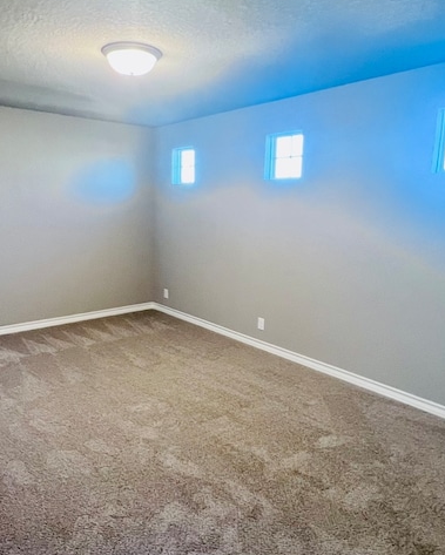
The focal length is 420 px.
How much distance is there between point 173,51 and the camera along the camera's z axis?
293cm

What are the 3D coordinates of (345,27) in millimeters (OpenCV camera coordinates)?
(674, -1369, 2560)

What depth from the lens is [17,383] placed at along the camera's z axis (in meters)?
3.39

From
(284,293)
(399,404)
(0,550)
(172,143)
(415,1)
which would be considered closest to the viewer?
(0,550)

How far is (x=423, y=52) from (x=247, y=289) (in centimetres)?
253

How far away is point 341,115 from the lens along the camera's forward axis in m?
3.78

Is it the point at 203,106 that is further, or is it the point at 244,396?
the point at 203,106

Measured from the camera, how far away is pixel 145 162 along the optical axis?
577cm

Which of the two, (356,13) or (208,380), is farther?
(208,380)

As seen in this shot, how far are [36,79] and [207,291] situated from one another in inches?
109

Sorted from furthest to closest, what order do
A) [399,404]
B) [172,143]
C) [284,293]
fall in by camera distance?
[172,143]
[284,293]
[399,404]

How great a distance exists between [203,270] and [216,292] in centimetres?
34

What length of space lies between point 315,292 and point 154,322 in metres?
2.27

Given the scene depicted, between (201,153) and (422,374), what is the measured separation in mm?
3371

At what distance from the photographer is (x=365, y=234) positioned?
3.63 meters

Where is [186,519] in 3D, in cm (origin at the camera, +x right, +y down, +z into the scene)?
(-18, 119, 194)

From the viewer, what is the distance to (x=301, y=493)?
218 cm

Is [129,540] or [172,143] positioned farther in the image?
[172,143]

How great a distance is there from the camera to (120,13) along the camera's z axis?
2356 mm

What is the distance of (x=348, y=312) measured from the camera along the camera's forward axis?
3.76 m

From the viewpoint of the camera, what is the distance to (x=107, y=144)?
5.39 meters

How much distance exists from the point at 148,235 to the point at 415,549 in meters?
4.80

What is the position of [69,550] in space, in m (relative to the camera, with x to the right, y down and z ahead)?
(-0.67, 1.21, 1.71)
